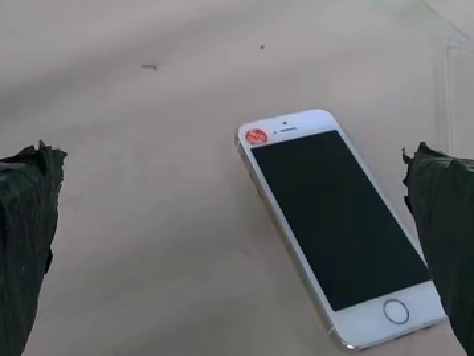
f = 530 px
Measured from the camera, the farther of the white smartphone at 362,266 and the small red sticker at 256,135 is the small red sticker.
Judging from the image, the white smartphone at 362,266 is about 11.3 cm long.
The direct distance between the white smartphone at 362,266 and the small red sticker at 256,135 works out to 7.7 cm.
